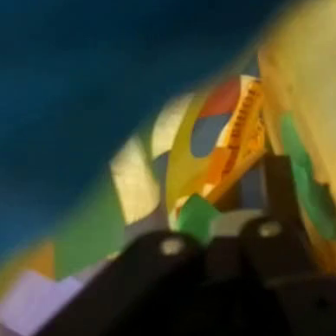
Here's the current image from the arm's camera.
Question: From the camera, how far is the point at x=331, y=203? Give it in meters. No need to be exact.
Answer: Approximately 0.15 meters.

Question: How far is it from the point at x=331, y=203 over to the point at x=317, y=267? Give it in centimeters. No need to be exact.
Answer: Approximately 4 centimeters.

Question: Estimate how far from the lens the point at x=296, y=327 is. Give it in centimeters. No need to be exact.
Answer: Approximately 9 centimeters.

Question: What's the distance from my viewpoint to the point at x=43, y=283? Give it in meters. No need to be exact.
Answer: Approximately 0.30 meters.

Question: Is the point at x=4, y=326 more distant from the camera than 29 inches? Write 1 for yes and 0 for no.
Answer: 0

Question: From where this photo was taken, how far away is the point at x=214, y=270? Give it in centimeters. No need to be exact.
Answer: Approximately 12 centimeters.

